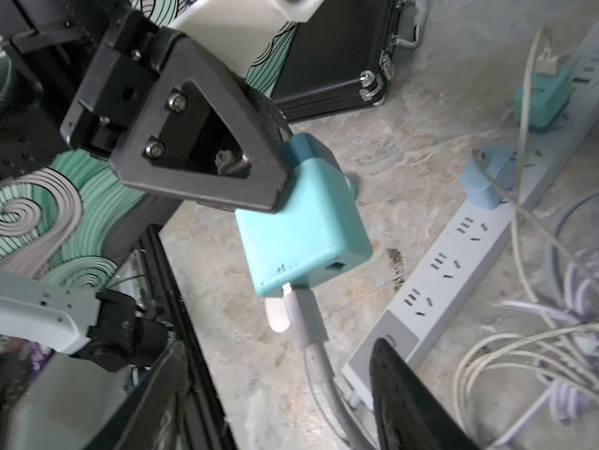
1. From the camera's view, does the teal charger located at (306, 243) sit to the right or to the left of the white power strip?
left
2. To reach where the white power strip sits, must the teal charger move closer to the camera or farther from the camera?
farther
